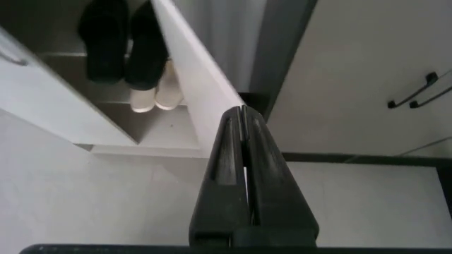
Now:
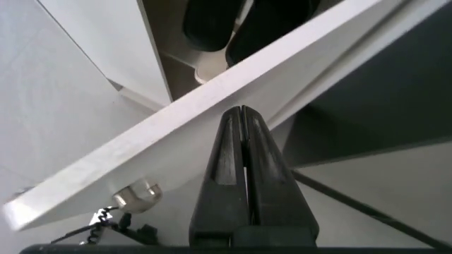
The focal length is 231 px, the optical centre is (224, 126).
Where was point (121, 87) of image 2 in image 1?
[92, 146]
